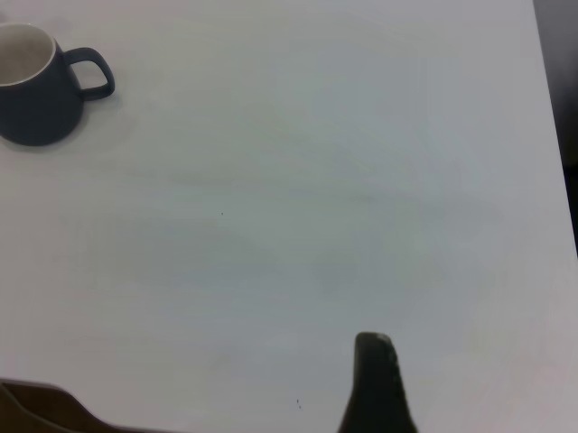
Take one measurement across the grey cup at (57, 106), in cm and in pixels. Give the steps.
Real span ≈ 10.0 cm
Edge pixels: (57, 42), (57, 142)
Span in pixels = 142 - 42 = 100 px
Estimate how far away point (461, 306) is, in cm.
49.3
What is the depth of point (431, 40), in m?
0.648
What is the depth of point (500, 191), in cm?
55.3
